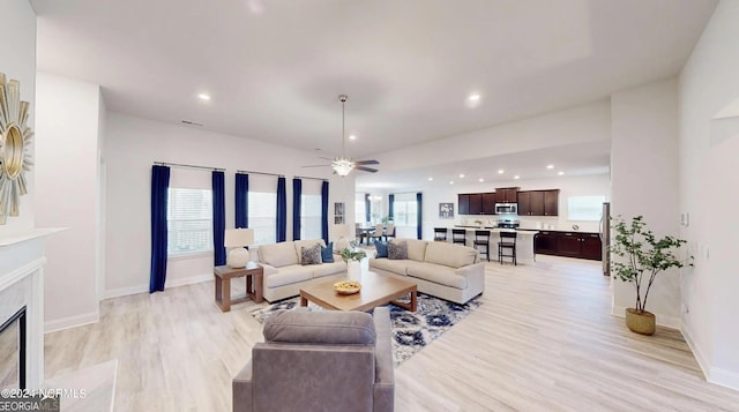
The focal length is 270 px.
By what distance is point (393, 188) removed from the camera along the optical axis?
13.2 metres

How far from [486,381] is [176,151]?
19.8 feet

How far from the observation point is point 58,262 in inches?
131

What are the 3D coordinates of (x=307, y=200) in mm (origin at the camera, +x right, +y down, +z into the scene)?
(-1642, -153, 7152)

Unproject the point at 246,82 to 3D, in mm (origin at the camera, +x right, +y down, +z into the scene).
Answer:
(-1542, -1549, 3375)

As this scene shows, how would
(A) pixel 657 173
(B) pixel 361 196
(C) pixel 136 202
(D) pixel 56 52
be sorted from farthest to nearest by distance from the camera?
(B) pixel 361 196, (C) pixel 136 202, (A) pixel 657 173, (D) pixel 56 52

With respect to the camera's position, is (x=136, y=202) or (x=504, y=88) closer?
(x=504, y=88)

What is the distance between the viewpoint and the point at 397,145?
6.52m

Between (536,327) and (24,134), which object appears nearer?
(24,134)

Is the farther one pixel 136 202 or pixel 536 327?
pixel 136 202

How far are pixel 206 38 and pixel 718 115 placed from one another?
458 centimetres

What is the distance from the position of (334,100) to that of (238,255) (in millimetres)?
2789

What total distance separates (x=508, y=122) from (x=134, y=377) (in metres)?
6.03

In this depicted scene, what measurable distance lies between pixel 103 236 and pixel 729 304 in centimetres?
753

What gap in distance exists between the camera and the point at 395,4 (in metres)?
2.10

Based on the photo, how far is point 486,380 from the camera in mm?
2383

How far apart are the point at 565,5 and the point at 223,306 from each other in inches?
198

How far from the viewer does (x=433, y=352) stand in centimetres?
283

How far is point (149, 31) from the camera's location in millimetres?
2449

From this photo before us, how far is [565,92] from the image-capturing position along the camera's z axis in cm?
367

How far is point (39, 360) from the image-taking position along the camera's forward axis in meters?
2.13

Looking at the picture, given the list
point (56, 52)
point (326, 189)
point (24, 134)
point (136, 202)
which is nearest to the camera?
point (24, 134)

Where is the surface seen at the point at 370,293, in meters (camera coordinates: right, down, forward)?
(0.01, 1.13, 3.48)
